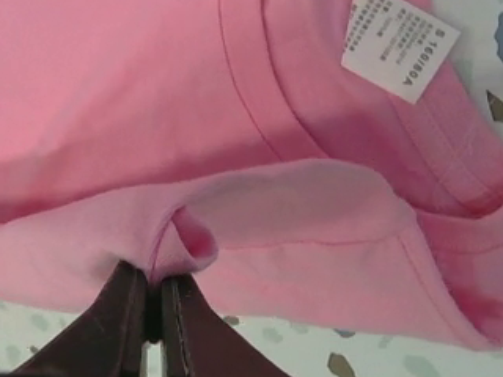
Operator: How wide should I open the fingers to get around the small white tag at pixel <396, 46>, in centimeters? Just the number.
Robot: 4
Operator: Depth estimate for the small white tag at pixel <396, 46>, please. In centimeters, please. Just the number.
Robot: 23
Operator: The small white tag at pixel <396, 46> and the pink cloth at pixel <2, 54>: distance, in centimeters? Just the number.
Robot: 20
